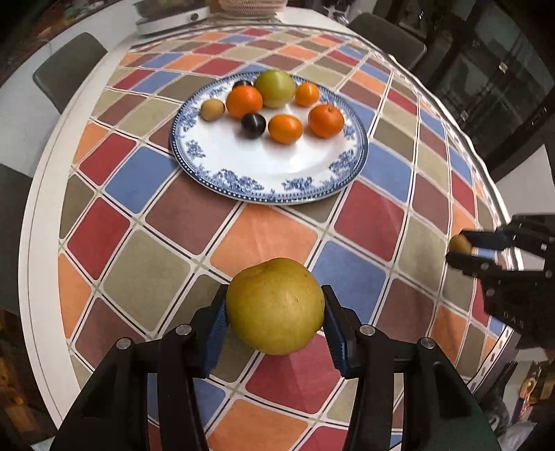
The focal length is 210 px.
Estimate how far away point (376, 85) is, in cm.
29.8
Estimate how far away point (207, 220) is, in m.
0.17
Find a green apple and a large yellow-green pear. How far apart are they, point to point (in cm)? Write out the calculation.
Green apple: pixel (275, 88), depth: about 19.2 cm
Large yellow-green pear: pixel (276, 305), depth: about 8.3 cm
Offset in the image plane: about 18.8 cm
Depth offset = 19.2 - 8.3 = 10.9 cm
Total distance = sqrt(offset in the image plane^2 + depth offset^2) = sqrt(18.8^2 + 10.9^2) = 21.7 cm
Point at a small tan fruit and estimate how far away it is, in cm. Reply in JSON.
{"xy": [212, 110], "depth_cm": 19.4}
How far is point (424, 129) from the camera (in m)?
0.27
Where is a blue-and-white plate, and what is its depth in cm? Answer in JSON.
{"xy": [274, 167], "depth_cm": 19.4}
